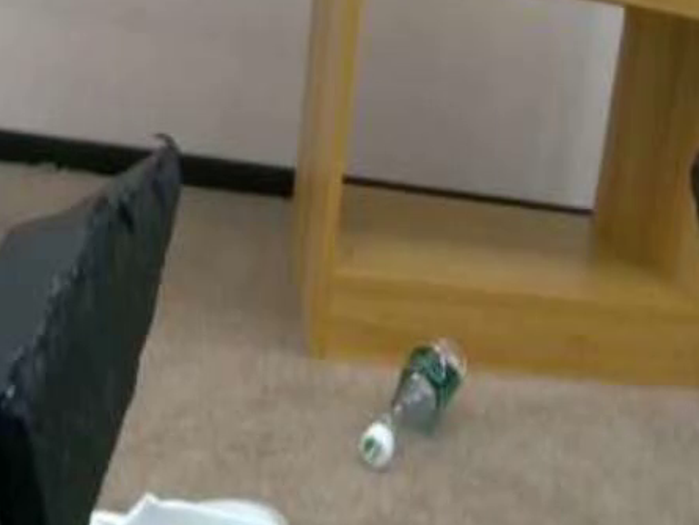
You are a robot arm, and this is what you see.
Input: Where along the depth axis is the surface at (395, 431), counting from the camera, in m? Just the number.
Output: 0.861
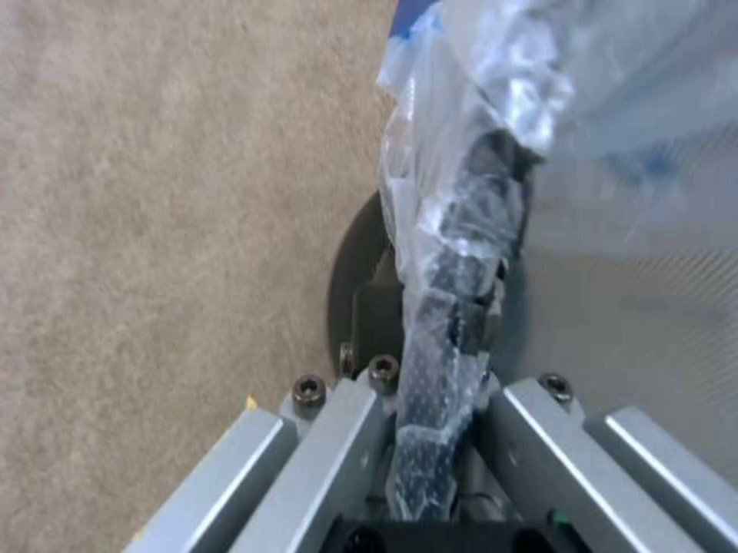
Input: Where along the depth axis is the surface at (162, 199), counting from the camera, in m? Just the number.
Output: 0.385
